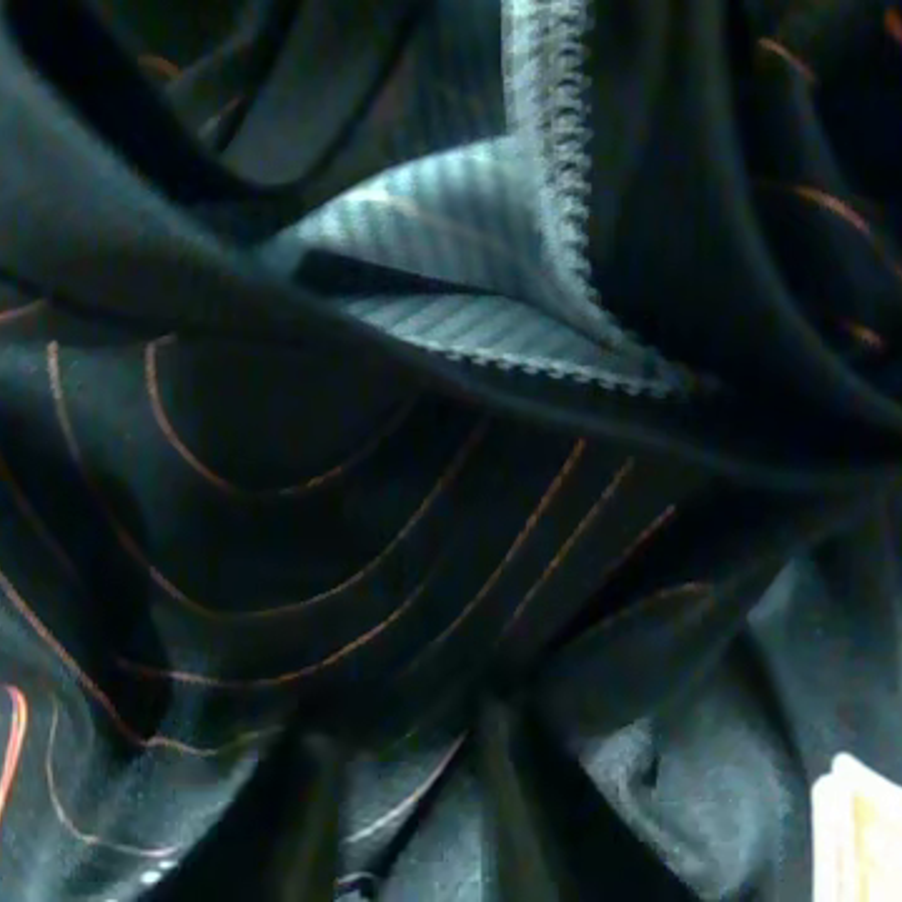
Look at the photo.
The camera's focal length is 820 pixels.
- the small pale tag at column 865, row 810 lateral side: right
